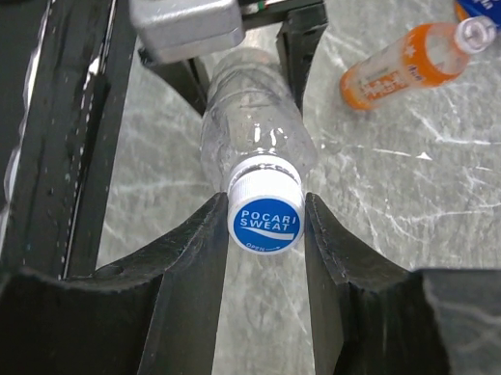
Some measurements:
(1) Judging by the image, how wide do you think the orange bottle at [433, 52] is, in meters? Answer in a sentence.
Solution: The real width of the orange bottle at [433, 52] is roughly 0.056 m.
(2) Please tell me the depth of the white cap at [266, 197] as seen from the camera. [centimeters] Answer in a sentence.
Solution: Seen from the camera, the white cap at [266, 197] lies at a depth of 13.2 cm.
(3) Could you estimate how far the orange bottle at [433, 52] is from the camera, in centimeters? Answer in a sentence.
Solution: The distance from the camera to the orange bottle at [433, 52] is 35.1 cm.
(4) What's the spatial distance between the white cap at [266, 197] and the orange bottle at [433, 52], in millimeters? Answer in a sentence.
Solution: The estimated distance from the orange bottle at [433, 52] to the white cap at [266, 197] is 287 mm.
